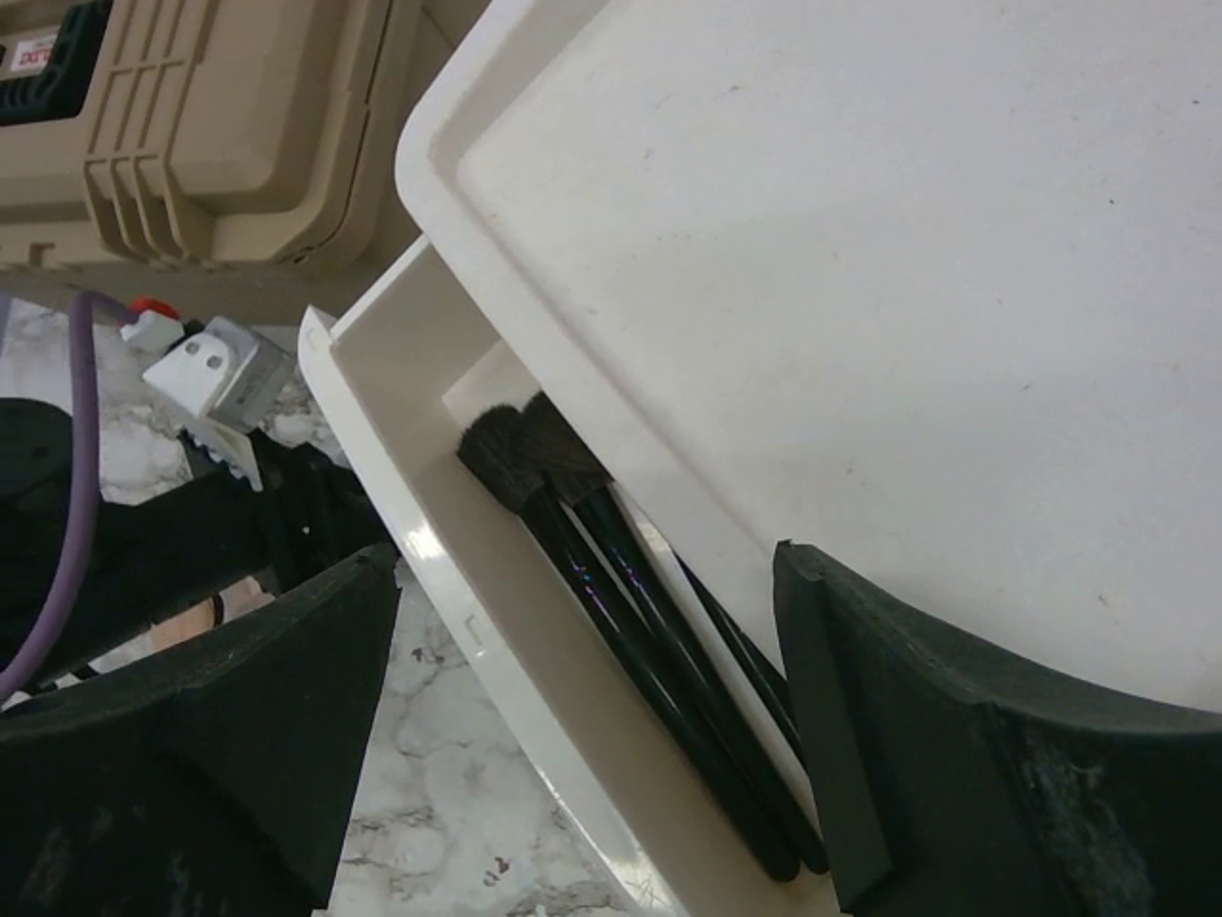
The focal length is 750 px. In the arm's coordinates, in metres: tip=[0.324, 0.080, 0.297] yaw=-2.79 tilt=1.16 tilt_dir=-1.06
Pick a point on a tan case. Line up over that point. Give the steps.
Tan case: at (218, 176)
Where the gripper would land: (722, 601)
Gap right in the image ≈ -0.203 m
Gap up in the image ≈ 0.190 m
Image right, in the arm's axes = (cos(yaw), sin(yaw)) = (cos(-2.79), sin(-2.79)) = (-0.939, -0.344)
Image up, in the arm's axes = (-sin(yaw), cos(yaw)) = (0.344, -0.939)
Move = gap right · image right + gap up · image up = -0.203 · (-0.939, -0.344) + 0.190 · (0.344, -0.939) = (0.256, -0.109) m
New position = tip + move = (0.324, 0.080) + (0.256, -0.109) = (0.580, -0.029) m
Distance to move = √(0.256² + (-0.109)²) = 0.278 m
Lined up before the move (within 0.02 m)? 0.278 ≥ 0.02, so no
